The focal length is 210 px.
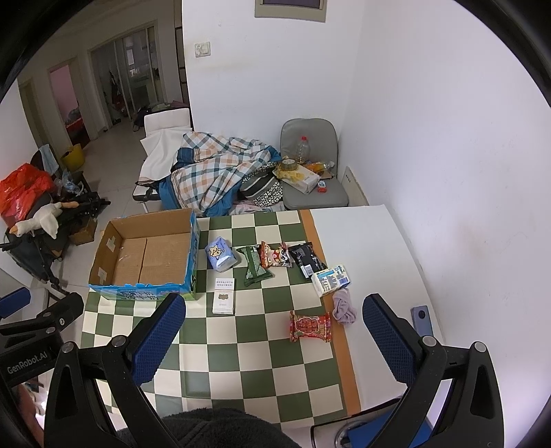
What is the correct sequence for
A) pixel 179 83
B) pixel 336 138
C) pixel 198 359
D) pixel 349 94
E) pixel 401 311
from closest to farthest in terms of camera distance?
pixel 198 359 < pixel 401 311 < pixel 349 94 < pixel 336 138 < pixel 179 83

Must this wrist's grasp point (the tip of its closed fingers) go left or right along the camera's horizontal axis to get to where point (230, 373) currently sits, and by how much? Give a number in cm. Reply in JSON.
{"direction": "left", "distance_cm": 10.7}

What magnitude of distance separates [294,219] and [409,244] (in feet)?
1.53

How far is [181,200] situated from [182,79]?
3.17 meters

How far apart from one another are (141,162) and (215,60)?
196.0cm

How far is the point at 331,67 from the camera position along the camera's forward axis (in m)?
0.92

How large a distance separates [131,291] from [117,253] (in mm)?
242

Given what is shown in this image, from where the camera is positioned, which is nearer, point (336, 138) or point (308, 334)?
point (308, 334)

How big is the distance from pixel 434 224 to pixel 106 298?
3.610 ft

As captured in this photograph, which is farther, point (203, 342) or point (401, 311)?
point (401, 311)

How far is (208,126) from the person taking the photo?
120.3cm

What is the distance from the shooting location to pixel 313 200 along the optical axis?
1.22m

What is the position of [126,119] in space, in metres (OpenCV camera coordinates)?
(-3.357, -2.619, 3.452)

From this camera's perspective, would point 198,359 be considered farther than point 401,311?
No

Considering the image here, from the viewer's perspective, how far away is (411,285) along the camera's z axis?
0.58 m

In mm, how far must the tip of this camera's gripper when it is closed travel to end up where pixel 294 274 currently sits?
487

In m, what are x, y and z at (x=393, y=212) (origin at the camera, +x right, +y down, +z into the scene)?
(0.519, -0.093, 0.810)

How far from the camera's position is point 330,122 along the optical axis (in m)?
1.22

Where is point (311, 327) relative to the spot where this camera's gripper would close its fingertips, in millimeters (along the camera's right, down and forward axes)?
(93, 199, 359)

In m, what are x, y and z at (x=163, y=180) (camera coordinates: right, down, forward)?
(-0.713, -0.343, 1.204)

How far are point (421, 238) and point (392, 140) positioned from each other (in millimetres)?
433

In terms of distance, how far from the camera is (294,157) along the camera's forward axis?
4.301 ft

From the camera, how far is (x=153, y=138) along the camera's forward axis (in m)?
1.27

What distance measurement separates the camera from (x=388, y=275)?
60.9cm

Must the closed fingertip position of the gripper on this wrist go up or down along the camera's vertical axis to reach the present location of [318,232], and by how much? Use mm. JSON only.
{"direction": "up", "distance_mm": 41}

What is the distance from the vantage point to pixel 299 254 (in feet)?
2.05

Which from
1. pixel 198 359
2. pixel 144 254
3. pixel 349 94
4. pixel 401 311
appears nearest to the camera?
pixel 198 359
